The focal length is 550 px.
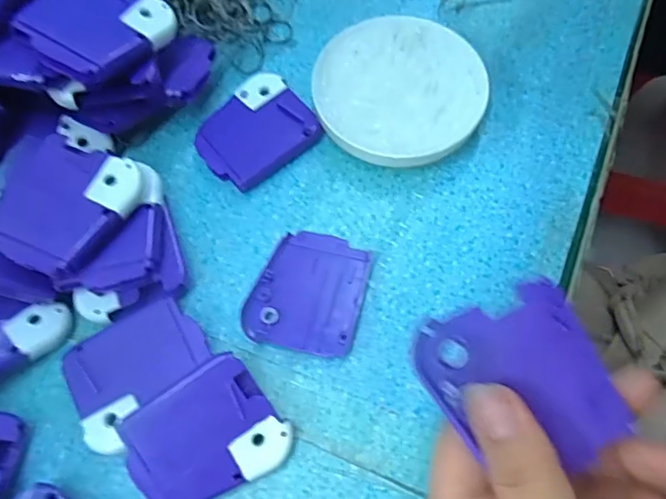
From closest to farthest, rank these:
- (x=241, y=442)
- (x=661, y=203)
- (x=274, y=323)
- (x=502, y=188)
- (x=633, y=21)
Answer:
(x=241, y=442) → (x=274, y=323) → (x=502, y=188) → (x=633, y=21) → (x=661, y=203)

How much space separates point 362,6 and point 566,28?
12.4 centimetres

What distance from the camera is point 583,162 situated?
11.49 inches

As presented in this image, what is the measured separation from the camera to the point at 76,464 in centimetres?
23.9

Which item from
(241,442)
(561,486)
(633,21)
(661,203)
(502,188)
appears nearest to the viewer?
(561,486)

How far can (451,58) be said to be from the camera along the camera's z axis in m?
0.307

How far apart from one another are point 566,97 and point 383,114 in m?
0.108

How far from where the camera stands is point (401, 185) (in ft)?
0.947

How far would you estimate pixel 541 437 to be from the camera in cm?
16.4

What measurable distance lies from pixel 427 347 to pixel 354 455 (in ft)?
0.269

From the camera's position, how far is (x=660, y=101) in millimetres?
1168

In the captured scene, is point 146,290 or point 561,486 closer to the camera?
point 561,486

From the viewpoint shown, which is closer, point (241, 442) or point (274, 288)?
point (241, 442)

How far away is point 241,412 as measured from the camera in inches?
8.98

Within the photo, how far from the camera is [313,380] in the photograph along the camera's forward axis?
0.823 ft

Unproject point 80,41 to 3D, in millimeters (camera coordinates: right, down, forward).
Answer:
(-113, -93, 245)

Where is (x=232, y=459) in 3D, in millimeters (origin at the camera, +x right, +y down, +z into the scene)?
(-41, 87, 225)

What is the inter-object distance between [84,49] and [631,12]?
1.016 ft

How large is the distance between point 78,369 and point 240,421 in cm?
7.8

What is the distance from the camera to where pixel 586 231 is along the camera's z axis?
28.1 centimetres

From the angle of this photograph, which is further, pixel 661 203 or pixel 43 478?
pixel 661 203

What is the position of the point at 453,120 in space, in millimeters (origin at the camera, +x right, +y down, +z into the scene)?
(65, -69, 294)

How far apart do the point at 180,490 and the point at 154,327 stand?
71mm
